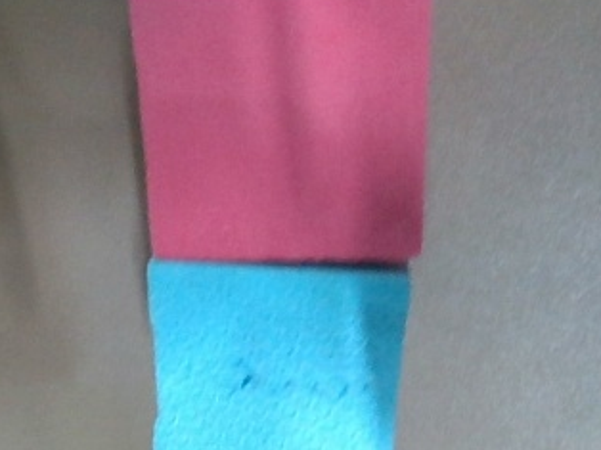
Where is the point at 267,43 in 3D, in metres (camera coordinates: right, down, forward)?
(-0.007, -0.036, 0.149)

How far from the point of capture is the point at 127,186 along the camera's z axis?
0.735 feet

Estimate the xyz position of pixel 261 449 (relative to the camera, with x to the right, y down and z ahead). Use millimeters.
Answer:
(-9, 53, 173)

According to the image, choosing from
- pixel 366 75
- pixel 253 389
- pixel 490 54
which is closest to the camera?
pixel 366 75

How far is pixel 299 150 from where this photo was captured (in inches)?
6.04

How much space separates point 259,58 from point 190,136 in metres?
0.021

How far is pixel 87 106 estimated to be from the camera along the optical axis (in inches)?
8.59

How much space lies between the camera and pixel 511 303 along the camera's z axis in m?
0.222

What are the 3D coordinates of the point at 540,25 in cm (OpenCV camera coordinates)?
(6.3, -5.2, 20.1)

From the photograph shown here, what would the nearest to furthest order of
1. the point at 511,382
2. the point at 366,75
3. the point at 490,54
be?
the point at 366,75, the point at 490,54, the point at 511,382

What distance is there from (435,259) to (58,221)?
0.116 metres

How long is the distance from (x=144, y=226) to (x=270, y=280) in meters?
0.078

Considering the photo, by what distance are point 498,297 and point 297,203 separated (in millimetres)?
92

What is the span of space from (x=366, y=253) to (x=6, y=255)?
0.132 m

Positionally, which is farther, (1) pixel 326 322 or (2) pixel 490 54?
(2) pixel 490 54

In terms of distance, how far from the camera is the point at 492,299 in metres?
0.222

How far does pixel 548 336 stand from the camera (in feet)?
0.733

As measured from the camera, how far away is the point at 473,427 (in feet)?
0.769

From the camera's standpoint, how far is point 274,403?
0.169 meters

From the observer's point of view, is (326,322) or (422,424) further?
(422,424)

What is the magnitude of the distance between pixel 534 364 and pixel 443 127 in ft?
0.258

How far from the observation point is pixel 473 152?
211mm

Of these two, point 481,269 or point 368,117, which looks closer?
point 368,117
